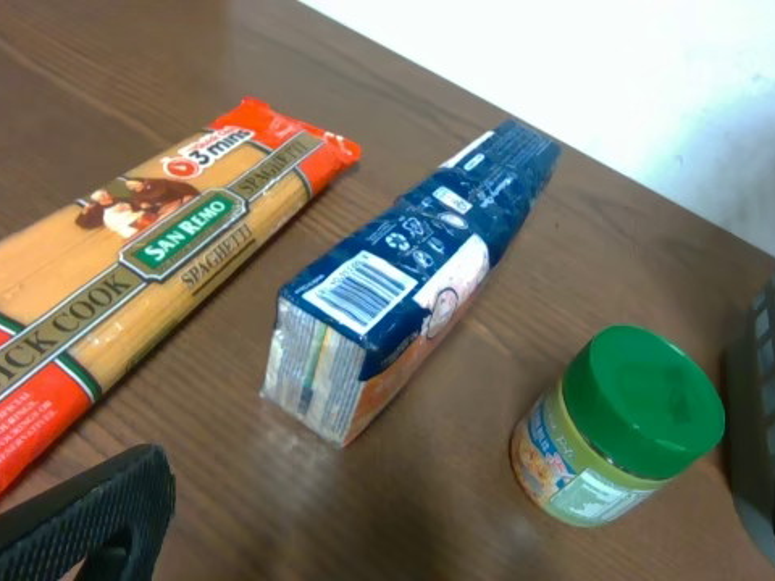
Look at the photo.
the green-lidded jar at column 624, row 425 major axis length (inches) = 3.9
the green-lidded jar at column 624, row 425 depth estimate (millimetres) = 211
